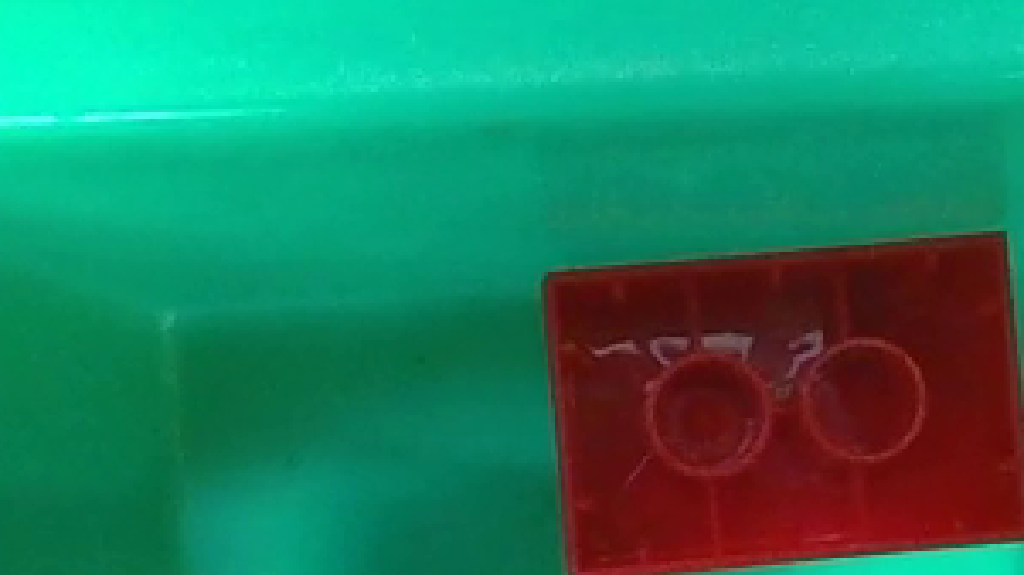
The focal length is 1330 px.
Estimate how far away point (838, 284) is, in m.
0.137
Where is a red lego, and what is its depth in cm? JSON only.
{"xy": [767, 409], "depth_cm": 13.7}
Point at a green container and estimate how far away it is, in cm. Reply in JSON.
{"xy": [62, 345], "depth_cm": 12.9}
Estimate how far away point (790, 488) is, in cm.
13.8
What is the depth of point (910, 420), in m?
0.137
